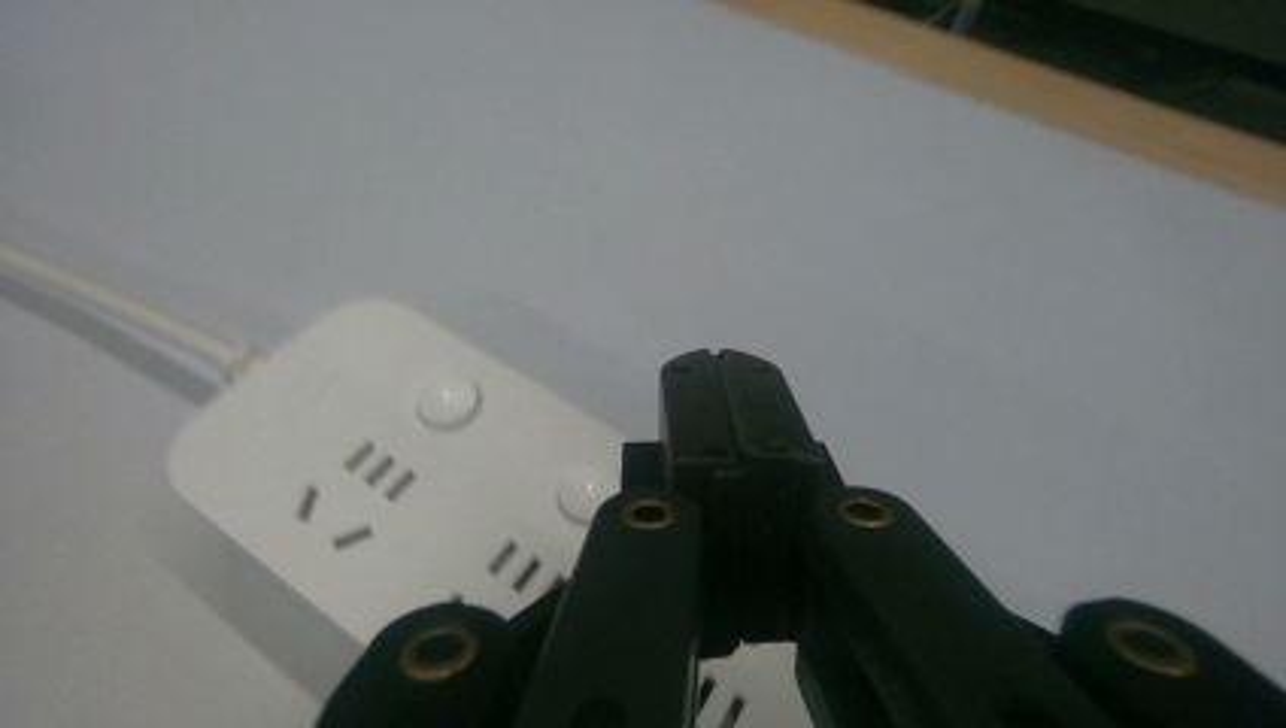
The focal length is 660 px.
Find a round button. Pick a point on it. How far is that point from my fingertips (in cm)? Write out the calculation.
Where the fingertips would meet: at (694, 402), depth ≈ 11.2 cm
Round button: at (447, 401), depth ≈ 15.7 cm
Ahead = object depth − fingertip depth = 15.7 − 11.2 = 4.5 cm
Right of the fingertips ≈ -5.5 cm
Down from the fingertips ≈ 0.3 cm
Straight-line distance = √(ahead² + right² + down²) = √(4.5² + (-5.5)² + 0.3²) = 7.1 cm
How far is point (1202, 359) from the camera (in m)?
0.222
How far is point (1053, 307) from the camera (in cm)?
23.3
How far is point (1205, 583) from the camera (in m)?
0.176
